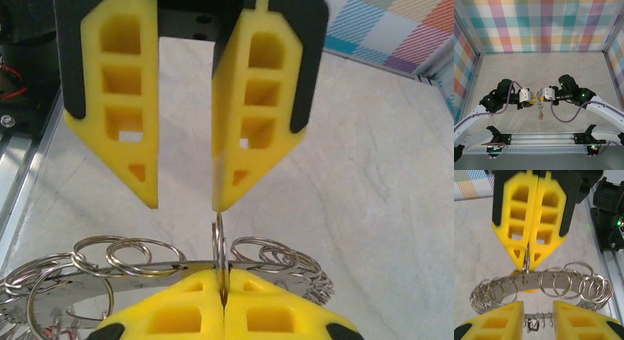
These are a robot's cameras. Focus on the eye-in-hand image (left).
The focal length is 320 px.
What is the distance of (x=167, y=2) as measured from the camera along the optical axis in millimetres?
117

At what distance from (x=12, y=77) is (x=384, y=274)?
51.4cm

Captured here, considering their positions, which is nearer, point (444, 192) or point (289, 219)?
point (289, 219)

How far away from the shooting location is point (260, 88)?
98mm

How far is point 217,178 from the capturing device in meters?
0.110

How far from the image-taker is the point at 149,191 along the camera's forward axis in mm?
98

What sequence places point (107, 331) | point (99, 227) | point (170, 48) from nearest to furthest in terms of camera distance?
point (107, 331), point (99, 227), point (170, 48)

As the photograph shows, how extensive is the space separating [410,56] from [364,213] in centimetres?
50.5

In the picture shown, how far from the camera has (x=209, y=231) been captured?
1.204 feet

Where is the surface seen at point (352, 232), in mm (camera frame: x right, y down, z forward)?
(167, 84, 432)

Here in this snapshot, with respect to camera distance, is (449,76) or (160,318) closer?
(160,318)

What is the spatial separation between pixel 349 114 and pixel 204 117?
270mm

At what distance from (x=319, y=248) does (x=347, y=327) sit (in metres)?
0.360

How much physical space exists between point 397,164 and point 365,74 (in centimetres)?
21.5

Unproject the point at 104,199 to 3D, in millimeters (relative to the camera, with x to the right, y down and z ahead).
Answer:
(-133, 32, 346)

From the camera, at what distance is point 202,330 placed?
61mm

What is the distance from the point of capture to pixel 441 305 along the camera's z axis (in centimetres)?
41.9

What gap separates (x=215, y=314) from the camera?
0.067m

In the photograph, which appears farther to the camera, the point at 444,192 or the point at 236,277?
the point at 444,192

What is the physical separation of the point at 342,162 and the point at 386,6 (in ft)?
1.266

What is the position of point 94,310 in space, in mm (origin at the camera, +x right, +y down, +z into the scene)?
(-121, 129, 289)

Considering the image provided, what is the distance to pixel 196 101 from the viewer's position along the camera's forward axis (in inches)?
18.20

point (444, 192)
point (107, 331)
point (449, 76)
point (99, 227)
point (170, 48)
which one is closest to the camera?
point (107, 331)
